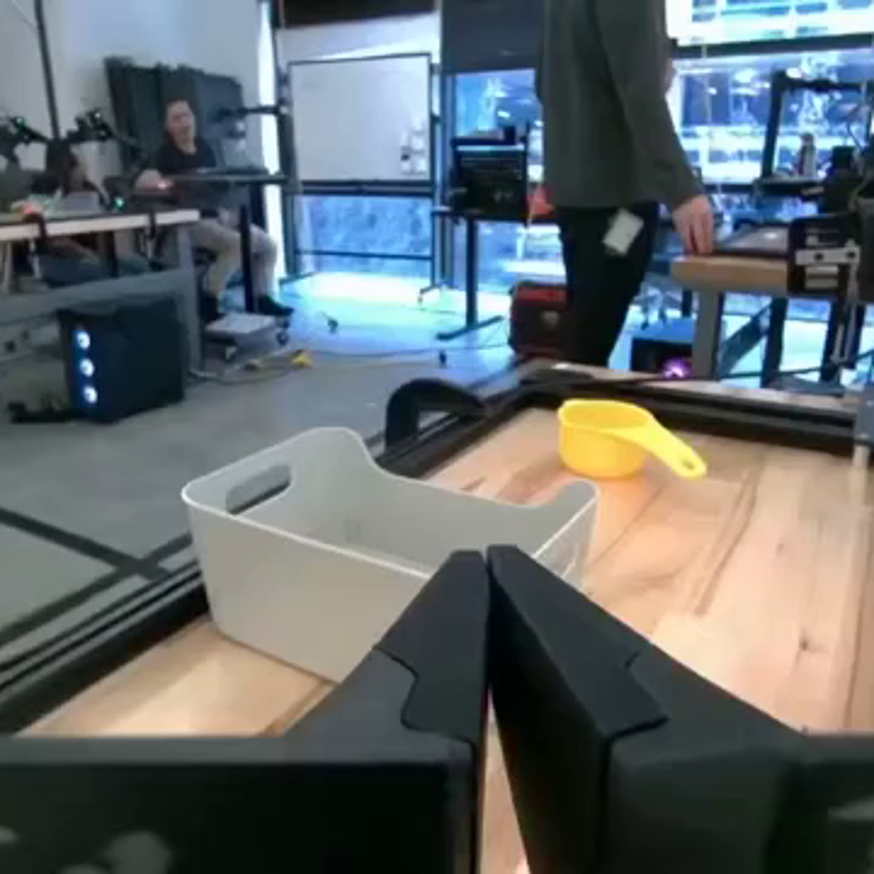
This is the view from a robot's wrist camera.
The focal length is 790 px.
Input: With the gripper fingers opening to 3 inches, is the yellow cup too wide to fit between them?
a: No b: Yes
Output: a
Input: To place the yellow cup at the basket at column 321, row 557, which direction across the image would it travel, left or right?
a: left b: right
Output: a
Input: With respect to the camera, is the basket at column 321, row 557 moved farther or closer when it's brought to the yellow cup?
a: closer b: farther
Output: b
